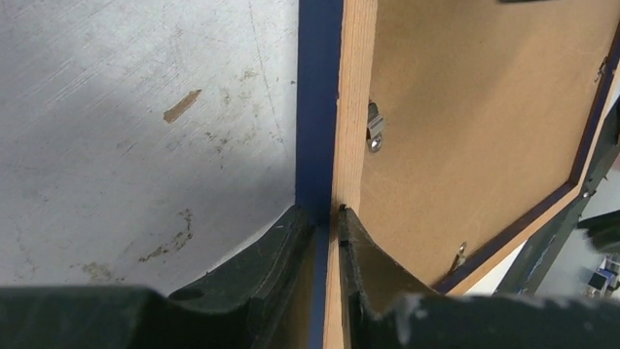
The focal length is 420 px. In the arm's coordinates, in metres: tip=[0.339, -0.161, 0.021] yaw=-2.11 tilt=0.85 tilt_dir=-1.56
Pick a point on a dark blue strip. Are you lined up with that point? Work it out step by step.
Dark blue strip: pixel (310, 84)
Spot straight below the gripper: (322, 215)
Offset right in the image ≈ 0.002 m
Offset up in the image ≈ 0.045 m
Image right, in the arm's axes = (cos(yaw), sin(yaw)) = (cos(-2.11), sin(-2.11)) = (-0.513, -0.858)
Image up, in the arm's axes = (-sin(yaw), cos(yaw)) = (0.858, -0.513)
Move = offset right * image right + offset up * image up = 0.002 * (-0.513, -0.858) + 0.045 * (0.858, -0.513) = (0.038, -0.025) m
Goal = tip + move = (0.339, -0.161) + (0.038, -0.025) = (0.377, -0.186) m
Length of the move = sqrt(0.038^2 + (-0.025)^2) = 0.045 m
Lined up (within 0.02 m)? 0.045 >= 0.02, so no
